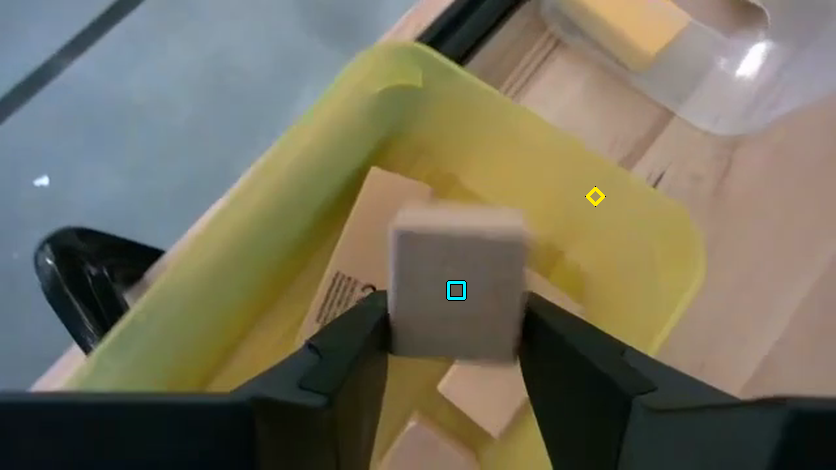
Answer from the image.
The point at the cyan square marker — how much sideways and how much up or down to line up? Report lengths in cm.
0.2 left; 1.4 up
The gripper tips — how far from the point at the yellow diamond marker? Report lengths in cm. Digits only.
6.6
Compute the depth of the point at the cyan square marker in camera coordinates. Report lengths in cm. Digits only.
9.0
